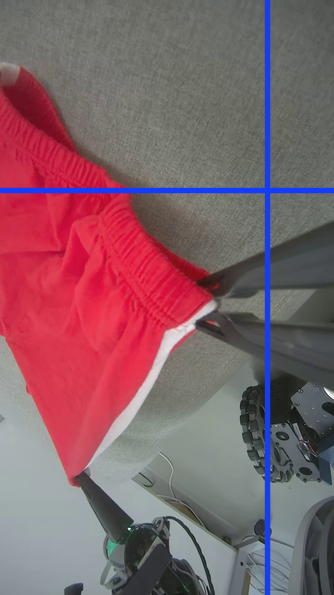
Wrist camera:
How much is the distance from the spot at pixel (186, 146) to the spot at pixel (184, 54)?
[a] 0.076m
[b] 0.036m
b
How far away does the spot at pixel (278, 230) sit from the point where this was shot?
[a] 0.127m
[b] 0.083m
a
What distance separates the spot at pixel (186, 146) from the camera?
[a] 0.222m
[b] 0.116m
b
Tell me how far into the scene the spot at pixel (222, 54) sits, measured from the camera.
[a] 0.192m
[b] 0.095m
b
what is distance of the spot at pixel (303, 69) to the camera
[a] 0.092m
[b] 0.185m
a
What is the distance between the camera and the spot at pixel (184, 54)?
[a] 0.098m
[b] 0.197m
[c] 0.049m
a
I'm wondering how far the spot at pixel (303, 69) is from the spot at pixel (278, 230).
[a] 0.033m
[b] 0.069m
b
